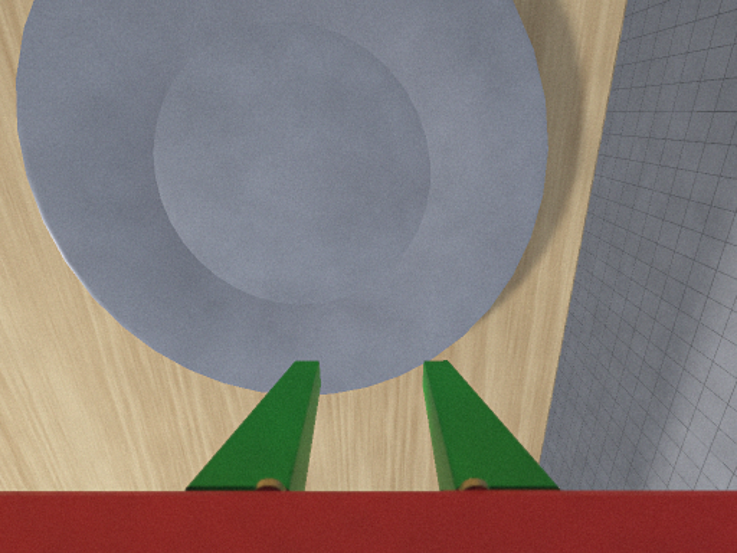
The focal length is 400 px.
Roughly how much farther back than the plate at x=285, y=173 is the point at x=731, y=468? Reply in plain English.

Looks like 32.2cm.

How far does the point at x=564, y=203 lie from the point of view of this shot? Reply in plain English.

The depth is 21.3cm.

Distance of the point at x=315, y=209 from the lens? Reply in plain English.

21.0cm or so.

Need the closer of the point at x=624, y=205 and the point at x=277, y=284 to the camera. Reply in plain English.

The point at x=277, y=284 sits closer.

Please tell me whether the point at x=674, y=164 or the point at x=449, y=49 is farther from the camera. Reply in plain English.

The point at x=674, y=164, by depth.

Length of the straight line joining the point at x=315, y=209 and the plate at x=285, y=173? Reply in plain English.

Roughly 2.4cm in a straight line.

